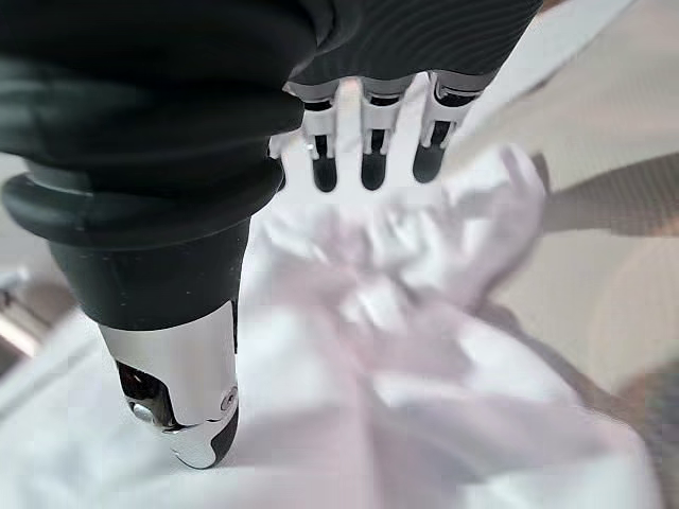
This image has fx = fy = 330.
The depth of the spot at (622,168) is 18 cm.
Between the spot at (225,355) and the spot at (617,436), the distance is 12 cm.
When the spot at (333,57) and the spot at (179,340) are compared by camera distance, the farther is the spot at (333,57).
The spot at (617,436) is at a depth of 10 cm.
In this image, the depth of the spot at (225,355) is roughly 8 cm.
